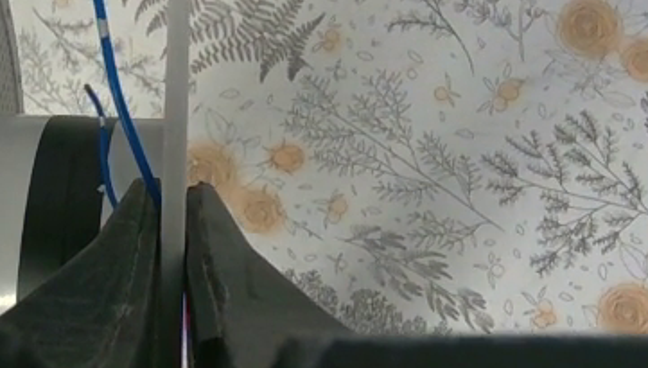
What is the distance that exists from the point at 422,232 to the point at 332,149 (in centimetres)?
7.7

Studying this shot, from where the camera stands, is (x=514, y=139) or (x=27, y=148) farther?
(x=514, y=139)

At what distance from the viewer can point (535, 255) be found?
1.739 feet

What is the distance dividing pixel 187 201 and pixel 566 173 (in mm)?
441

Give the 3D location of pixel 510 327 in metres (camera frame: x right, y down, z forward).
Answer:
(0.114, 0.089, 0.530)

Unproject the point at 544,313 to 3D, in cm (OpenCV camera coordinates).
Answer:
(13.5, 7.9, 53.2)

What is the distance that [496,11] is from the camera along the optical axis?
0.521 m

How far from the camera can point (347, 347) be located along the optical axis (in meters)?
0.035

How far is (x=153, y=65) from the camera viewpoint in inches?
19.58

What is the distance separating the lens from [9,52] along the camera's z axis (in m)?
0.228

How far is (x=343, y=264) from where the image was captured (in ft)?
1.696

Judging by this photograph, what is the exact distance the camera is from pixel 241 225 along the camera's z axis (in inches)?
20.03

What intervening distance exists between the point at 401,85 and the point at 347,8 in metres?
0.061

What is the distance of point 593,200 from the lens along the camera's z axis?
1.747ft

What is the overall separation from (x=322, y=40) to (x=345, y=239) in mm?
130

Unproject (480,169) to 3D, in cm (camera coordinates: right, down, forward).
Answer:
(9.7, -1.1, 52.4)

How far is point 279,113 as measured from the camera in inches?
20.00

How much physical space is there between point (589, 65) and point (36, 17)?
361mm

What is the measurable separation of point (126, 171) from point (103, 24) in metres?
0.338

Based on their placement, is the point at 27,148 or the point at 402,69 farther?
the point at 402,69
